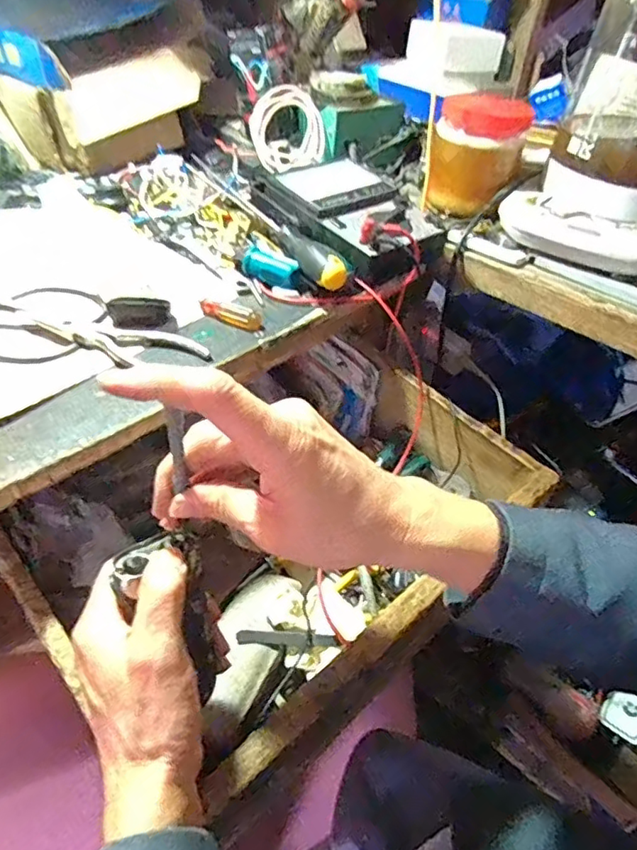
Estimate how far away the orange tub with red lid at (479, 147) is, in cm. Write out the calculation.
Endpoints: (495, 94), (453, 217)
True span ≈ 14.1 cm
Span in pixels = √((495 - 453)² + (217 - 94)²) = 130 px
Focal length ≈ 560 px
Distance from the camera = focal length · true span / span in pixels = 560 · 14.1 / 130 = 60.7 cm
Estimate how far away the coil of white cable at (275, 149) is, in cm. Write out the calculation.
Endpoints: (284, 84), (284, 172)
True span ≈ 10.6 cm
Span in pixels = 172 - 84 = 88 px
Distance from the camera = focal length · true span / span in pixels = 560 · 10.6 / 88 = 67.5 cm
